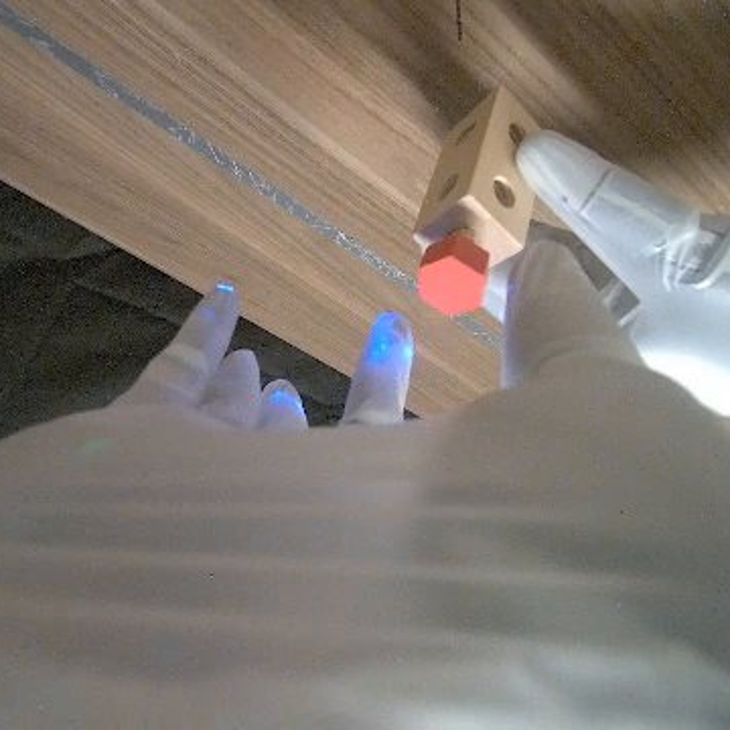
Operator: I'm wondering whether the red hex screw located at (x=453, y=274) is less wide than 1 cm. Reply YES or NO.
Robot: NO
Operator: Tell me the distance between the camera and the block located at (x=485, y=171). In centimeters, please. No need to be exact. Number only.
Robot: 15
